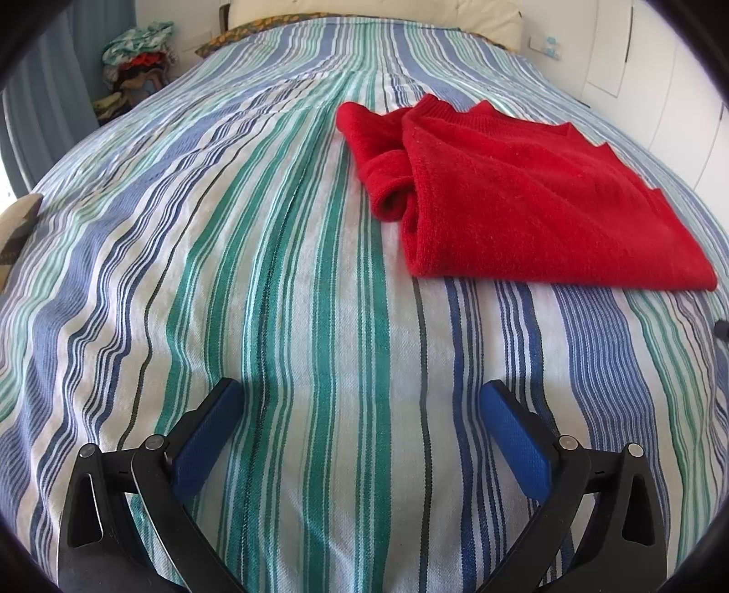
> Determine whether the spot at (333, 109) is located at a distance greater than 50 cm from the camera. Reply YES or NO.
NO
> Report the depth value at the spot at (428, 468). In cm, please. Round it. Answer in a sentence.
In this image, the depth of the spot at (428, 468) is roughly 7 cm.
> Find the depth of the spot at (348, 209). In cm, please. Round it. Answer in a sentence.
The spot at (348, 209) sits 14 cm from the camera.
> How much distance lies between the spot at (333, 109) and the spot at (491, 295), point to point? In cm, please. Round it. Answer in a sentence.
In the real scene, the spot at (333, 109) and the spot at (491, 295) are separated by 26 cm, point to point.
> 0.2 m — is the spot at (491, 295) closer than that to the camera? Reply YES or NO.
YES
